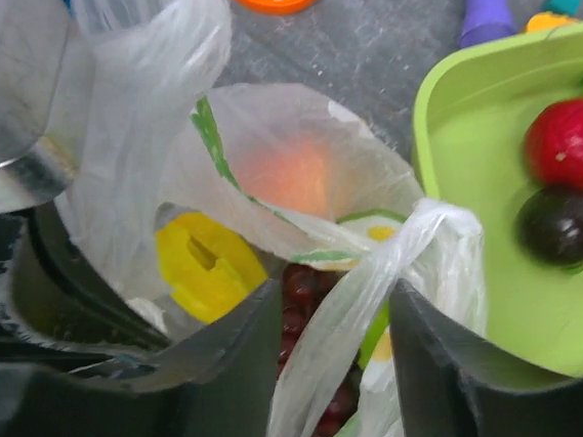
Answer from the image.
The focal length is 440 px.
Looking down the gripper's axis, how far ahead of the tips is the green tray near 481,184, in mm?
191 millimetres
The gripper needs to line up with the green tray near 481,184; what side-to-side move does that take, in mm?
right by 122 millimetres
